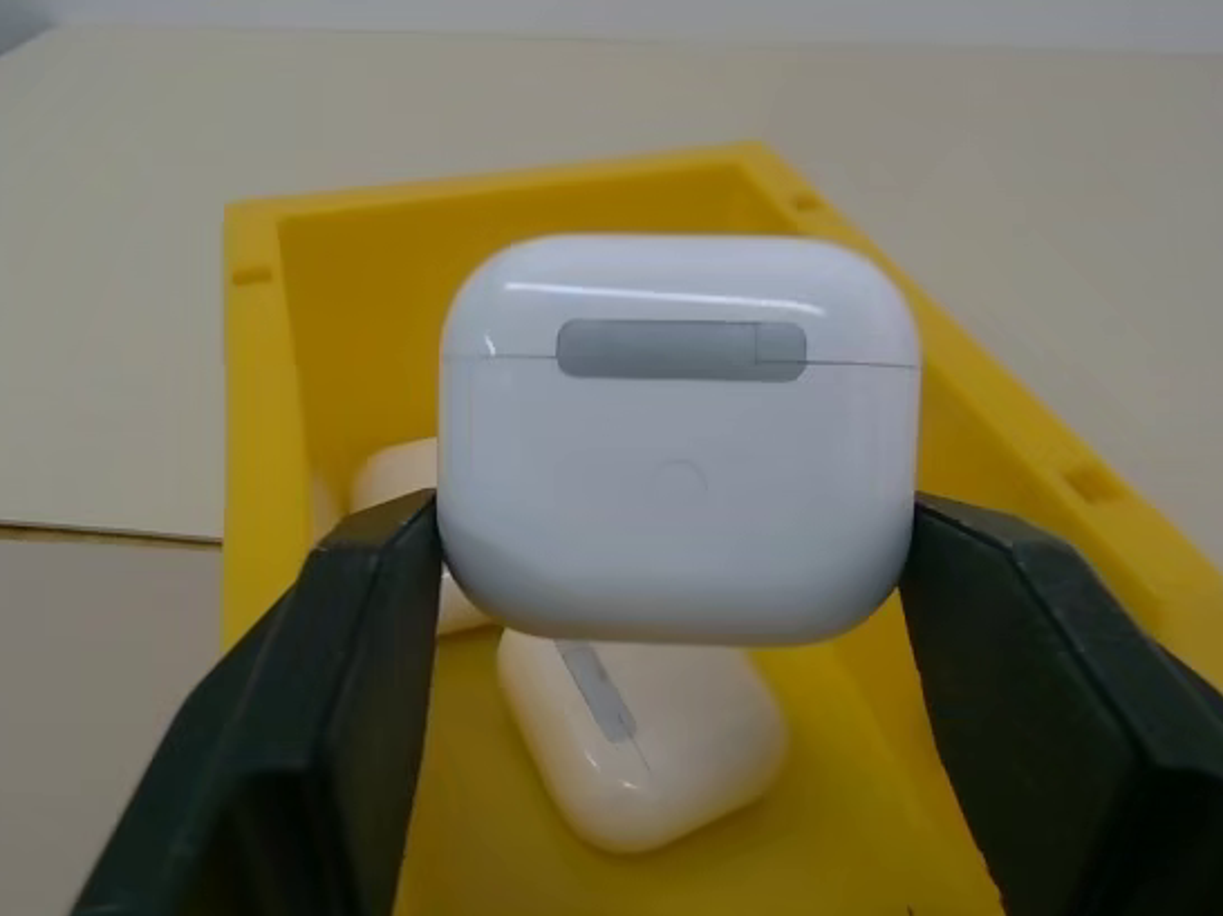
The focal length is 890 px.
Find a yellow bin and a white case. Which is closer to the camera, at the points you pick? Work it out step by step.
Yellow bin: pixel (290, 384), depth ≈ 14.2 cm
White case: pixel (677, 442), depth ≈ 9.0 cm
Compare the depths: 9.0 < 14.2
Closer to the camera: white case
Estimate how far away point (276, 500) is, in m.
0.119
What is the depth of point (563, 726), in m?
0.151
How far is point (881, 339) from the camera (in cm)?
8.9
